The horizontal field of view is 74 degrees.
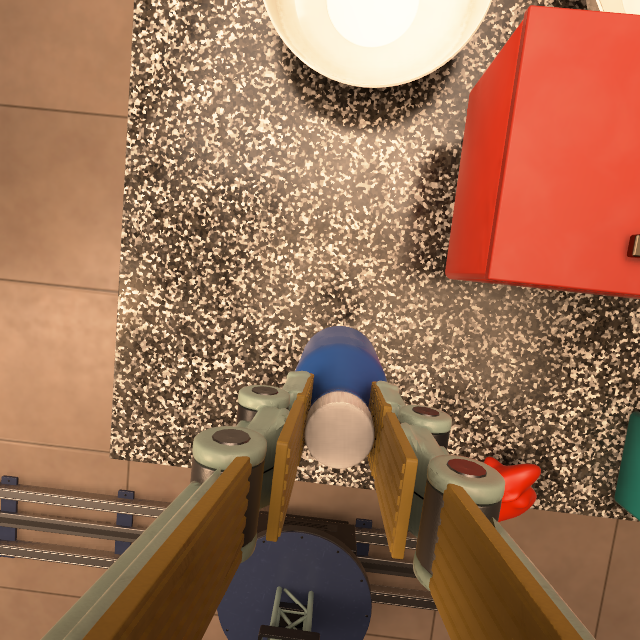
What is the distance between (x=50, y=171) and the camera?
147.5 cm

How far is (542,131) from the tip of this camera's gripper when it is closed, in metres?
0.273

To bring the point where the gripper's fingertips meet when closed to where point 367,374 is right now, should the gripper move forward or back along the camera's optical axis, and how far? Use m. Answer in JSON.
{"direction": "forward", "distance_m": 0.030}

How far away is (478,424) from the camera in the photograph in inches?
22.60

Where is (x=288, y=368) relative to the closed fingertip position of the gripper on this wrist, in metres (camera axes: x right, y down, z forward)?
(-0.052, 0.019, 0.382)

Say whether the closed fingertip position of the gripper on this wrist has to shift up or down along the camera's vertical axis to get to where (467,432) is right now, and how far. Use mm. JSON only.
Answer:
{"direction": "down", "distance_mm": 106}

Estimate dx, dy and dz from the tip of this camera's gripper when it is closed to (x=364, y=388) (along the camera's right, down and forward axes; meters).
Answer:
(0.014, -0.012, 0.022)

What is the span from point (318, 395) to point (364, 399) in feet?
0.076

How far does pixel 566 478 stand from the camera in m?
0.577

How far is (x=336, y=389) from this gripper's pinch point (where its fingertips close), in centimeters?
1.5

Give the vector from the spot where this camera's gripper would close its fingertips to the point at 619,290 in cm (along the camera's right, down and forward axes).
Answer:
(22.2, -7.0, 13.2)

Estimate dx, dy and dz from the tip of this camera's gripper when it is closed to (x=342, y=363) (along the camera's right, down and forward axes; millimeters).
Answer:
(3, -24, 29)

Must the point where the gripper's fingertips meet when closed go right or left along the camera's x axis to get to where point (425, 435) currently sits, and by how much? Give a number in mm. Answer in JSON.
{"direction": "right", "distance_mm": 29}

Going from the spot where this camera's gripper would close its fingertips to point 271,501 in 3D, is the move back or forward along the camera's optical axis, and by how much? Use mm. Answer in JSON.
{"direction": "back", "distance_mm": 67}

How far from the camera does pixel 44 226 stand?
1496 millimetres

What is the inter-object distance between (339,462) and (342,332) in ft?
0.367

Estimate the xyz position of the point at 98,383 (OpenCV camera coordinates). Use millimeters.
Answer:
(-811, 233, 1549)

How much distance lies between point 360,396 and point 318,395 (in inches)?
0.82

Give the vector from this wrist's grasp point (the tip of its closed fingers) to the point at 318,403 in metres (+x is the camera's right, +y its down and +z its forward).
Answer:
(-0.010, -0.011, -0.008)

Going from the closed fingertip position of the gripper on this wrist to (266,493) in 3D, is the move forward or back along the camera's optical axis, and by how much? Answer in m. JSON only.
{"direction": "back", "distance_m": 0.052}
